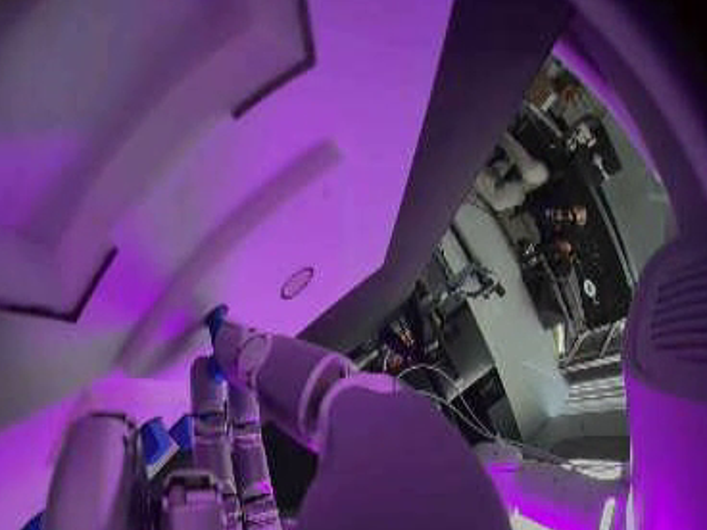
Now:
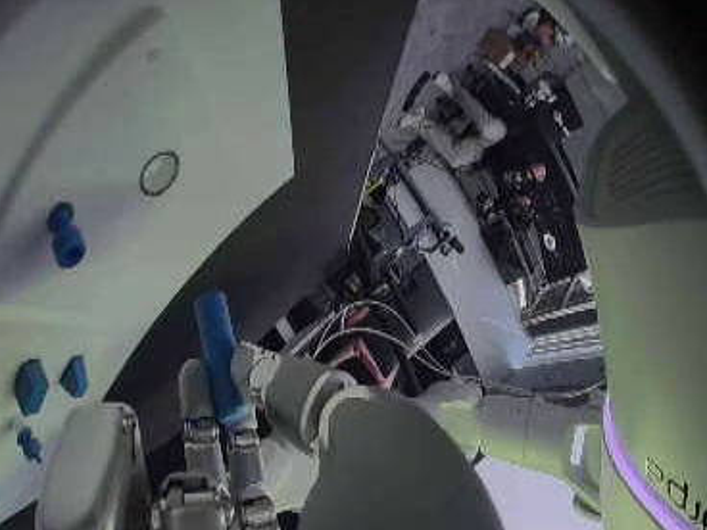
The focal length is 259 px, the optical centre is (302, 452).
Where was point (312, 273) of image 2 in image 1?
[371, 326]
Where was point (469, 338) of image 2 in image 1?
[508, 385]
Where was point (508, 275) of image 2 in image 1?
[547, 320]
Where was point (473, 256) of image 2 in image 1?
[514, 300]
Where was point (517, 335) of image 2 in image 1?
[555, 381]
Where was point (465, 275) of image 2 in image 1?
[506, 319]
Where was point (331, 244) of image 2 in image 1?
[393, 303]
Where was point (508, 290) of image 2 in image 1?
[547, 335]
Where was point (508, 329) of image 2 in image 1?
[545, 374]
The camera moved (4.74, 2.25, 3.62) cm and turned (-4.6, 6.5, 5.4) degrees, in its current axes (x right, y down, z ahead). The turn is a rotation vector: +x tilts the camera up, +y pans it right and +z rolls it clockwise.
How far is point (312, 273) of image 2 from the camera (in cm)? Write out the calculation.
Same point in image 1: (371, 326)
Lens distortion: too large to triangulate
Depth: about 47.9 cm
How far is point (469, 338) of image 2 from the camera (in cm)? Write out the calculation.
Same point in image 1: (508, 385)
Lens distortion: too large to triangulate
Depth: about 261.7 cm
